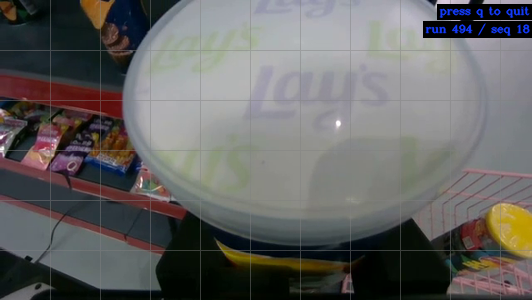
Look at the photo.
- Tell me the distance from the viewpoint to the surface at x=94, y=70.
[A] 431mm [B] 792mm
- [A] 431mm
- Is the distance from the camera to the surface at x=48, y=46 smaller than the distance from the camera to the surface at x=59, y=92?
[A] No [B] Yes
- [A] No
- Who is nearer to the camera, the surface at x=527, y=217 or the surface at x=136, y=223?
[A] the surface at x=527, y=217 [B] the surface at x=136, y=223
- [A] the surface at x=527, y=217
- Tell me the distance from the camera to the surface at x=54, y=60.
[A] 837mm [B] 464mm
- [B] 464mm
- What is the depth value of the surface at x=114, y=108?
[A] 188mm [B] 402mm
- [B] 402mm
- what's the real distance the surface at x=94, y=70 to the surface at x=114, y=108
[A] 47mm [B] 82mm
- [B] 82mm
